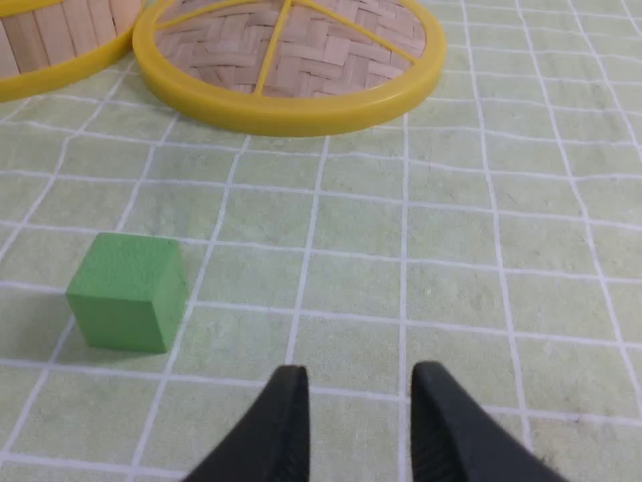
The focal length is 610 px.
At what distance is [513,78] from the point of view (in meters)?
0.431

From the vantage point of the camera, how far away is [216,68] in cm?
38.7

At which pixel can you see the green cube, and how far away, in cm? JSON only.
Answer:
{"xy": [128, 290], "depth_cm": 23.4}

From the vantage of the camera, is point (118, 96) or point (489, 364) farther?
point (118, 96)

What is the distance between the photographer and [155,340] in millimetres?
247

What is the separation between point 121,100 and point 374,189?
17.9 cm

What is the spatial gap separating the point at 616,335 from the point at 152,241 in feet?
0.672

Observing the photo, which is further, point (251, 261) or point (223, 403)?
point (251, 261)

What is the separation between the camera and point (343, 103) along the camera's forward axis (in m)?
0.370

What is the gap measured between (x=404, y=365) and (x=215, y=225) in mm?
123

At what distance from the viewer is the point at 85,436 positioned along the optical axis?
0.227 meters

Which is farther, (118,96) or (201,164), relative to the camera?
(118,96)

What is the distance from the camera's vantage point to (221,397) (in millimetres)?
240

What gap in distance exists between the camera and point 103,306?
9.25 inches

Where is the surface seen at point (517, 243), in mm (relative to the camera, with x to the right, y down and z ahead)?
(100, 1, 307)

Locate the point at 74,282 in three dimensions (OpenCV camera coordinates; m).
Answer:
(-0.095, 0.016, 0.236)

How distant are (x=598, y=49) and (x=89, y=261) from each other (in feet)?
1.339

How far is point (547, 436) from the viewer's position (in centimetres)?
23.1
